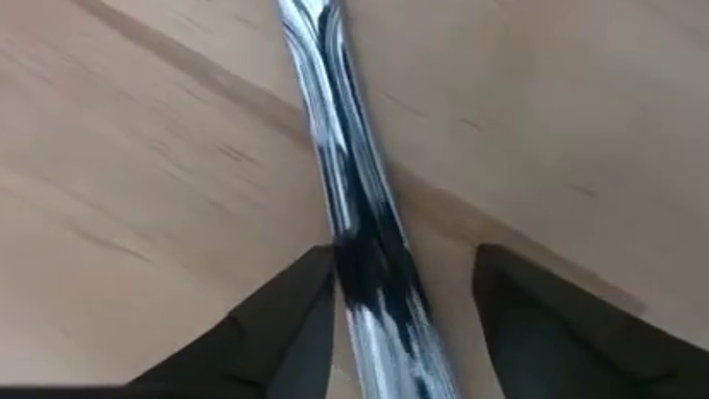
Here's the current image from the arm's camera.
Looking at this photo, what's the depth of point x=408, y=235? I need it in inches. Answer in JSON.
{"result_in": 3.7}
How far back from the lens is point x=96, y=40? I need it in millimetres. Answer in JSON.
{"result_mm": 92}
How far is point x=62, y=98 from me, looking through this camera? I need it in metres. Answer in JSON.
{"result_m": 0.096}
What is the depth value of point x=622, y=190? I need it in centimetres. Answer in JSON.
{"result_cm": 9.0}
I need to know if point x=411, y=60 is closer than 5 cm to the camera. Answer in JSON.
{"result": false}
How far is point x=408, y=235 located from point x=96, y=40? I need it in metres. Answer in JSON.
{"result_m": 0.062}
